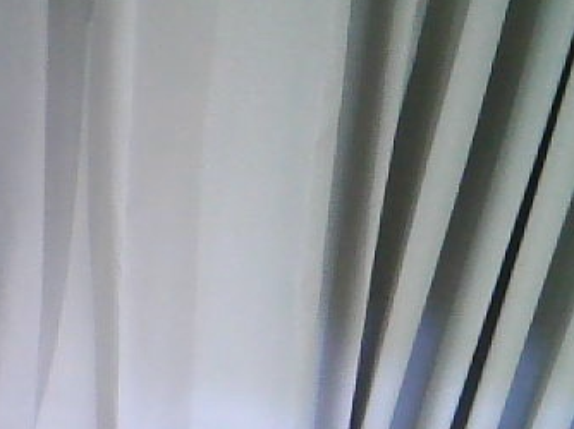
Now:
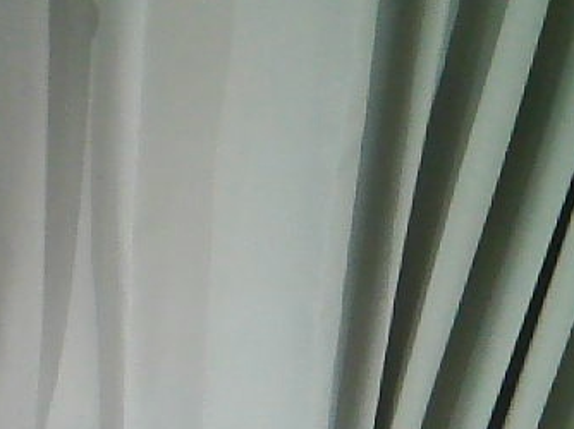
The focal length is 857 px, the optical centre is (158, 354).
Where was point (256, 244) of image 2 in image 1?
[242, 218]
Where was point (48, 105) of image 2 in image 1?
[48, 87]
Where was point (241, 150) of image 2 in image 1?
[227, 129]
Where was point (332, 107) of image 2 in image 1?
[311, 88]
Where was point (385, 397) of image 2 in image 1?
[365, 366]
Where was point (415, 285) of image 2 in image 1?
[392, 260]
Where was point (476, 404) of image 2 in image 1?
[451, 372]
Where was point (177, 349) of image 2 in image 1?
[168, 316]
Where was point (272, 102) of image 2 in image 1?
[255, 84]
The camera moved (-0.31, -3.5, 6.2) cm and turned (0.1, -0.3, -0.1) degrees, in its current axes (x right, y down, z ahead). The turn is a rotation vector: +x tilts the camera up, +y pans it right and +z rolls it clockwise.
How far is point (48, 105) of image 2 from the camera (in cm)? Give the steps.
Same point in image 1: (48, 87)
Lens distortion: small
Corrected for the turn = (48, 87) rotated by (-0.1, 0.3, 0.1) degrees = (53, 89)
Disparity in y = 89 - 105 = -16 px
Pixels from centre = 89 - 354 = -265 px
Depth = (focal length × move down - pixels from centre × move ahead) / disparity = (857 × (-3.5) - (-265) × 6.2) / (-16) = (-2999.5 - (-1643)) / (-16) = -1356.5 / (-16) = 84.8 cm
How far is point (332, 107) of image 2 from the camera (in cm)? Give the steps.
Same point in image 1: (311, 88)
Lens distortion: small
Corrected for the turn = (311, 88) rotated by (-0.1, 0.3, 0.1) degrees = (316, 90)
Disparity in y = 90 - 107 = -17 px
Pixels from centre = 90 - 354 = -264 px
Depth = (focal length × move down - pixels from centre × move ahead) / disparity = (857 × (-3.5) - (-264) × 6.2) / (-17) = (-2999.5 - (-1636.8)) / (-17) = -1362.7 / (-17) = 80.2 cm
